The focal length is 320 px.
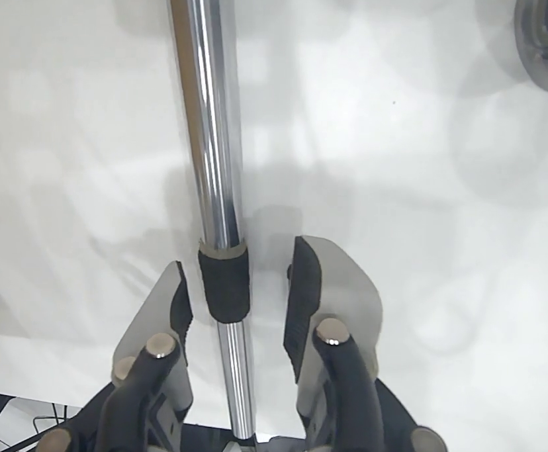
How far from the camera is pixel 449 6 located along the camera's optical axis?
3.46 inches

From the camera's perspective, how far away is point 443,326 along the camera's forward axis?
0.459 ft

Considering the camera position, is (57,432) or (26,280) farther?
(26,280)

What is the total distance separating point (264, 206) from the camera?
124 mm

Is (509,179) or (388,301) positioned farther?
(388,301)

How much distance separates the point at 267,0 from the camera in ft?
0.30

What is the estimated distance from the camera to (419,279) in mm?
130

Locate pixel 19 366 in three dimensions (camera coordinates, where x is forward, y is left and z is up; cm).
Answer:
(20.8, 18.6, -10.4)

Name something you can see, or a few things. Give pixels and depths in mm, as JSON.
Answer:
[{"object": "chrome rod", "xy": [204, 98], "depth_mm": 95}]

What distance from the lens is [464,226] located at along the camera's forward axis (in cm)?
11.7

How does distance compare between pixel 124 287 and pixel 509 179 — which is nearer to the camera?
pixel 509 179

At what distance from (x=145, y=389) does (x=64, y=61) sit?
0.11 m

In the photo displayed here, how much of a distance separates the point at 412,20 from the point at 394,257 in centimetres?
7.9

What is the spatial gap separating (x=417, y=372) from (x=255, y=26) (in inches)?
6.43

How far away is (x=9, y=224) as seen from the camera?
0.14 meters

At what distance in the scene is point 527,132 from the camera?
10.0 cm

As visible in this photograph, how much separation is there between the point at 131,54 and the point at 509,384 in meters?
0.21

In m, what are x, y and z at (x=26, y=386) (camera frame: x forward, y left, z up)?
(0.221, 0.193, -0.126)
